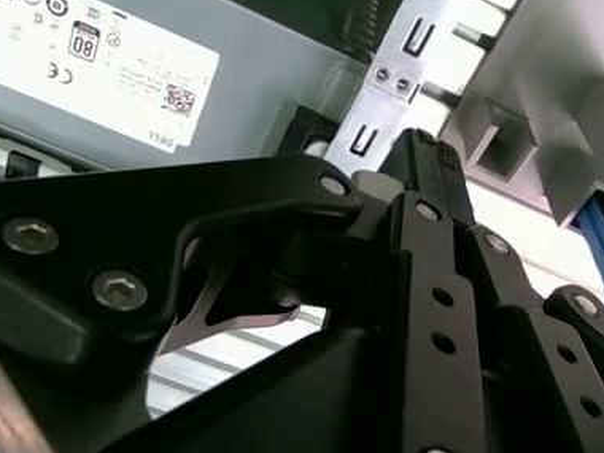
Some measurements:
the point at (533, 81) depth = 34.9 centimeters
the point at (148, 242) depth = 8.6 centimeters
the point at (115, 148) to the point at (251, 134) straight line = 5.0 centimeters
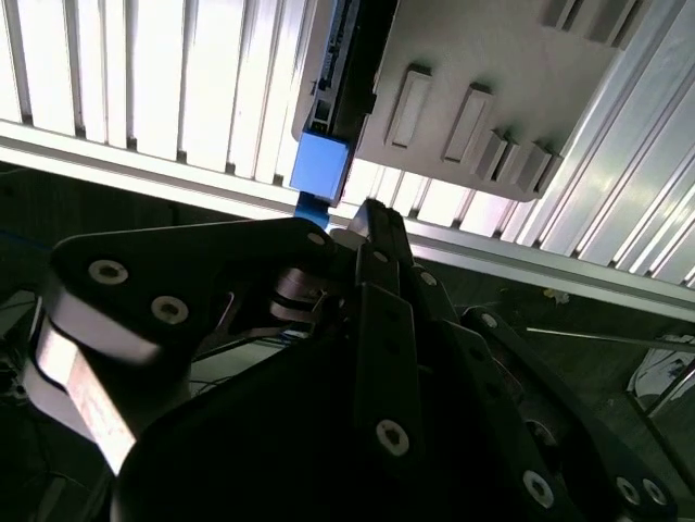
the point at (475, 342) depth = 9.7 centimeters
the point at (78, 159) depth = 35.0 centimeters
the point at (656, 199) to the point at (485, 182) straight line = 15.3 centimeters
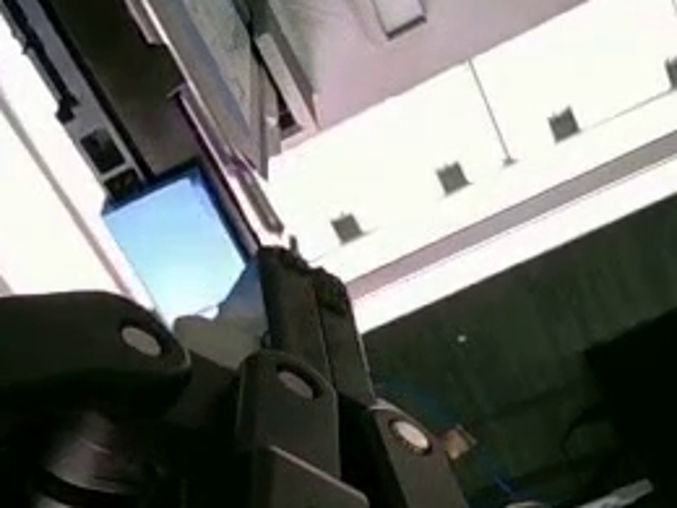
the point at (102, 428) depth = 10.7 centimeters
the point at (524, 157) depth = 36.6 centimeters
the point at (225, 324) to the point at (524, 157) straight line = 23.5 centimeters
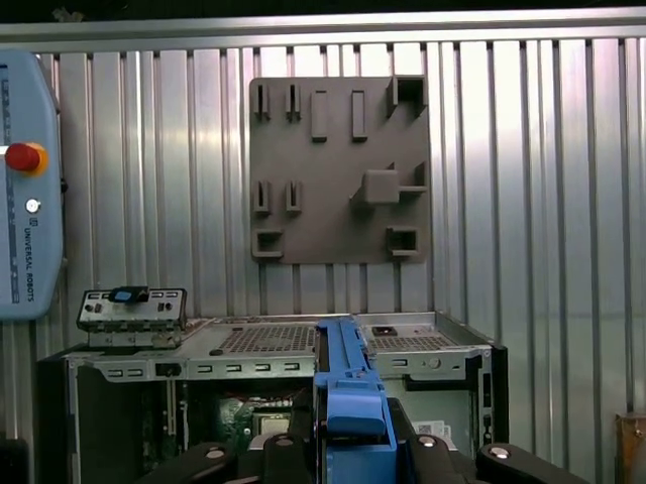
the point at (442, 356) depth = 30.2 centimeters
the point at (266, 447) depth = 10.4 centimeters
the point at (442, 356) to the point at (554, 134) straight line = 33.6 centimeters
